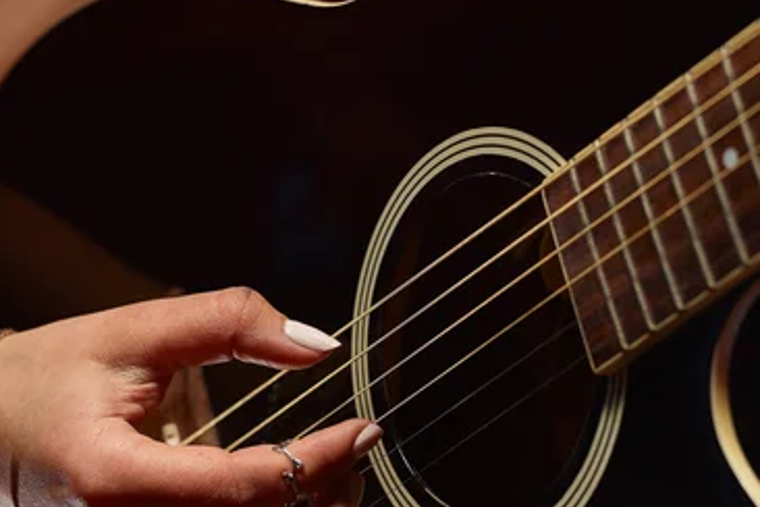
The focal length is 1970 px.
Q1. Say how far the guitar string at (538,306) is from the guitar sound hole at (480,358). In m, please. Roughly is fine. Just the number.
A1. 0.03

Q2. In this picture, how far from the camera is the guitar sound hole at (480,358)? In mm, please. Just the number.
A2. 513

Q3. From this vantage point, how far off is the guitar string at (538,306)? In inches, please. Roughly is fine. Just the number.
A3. 19

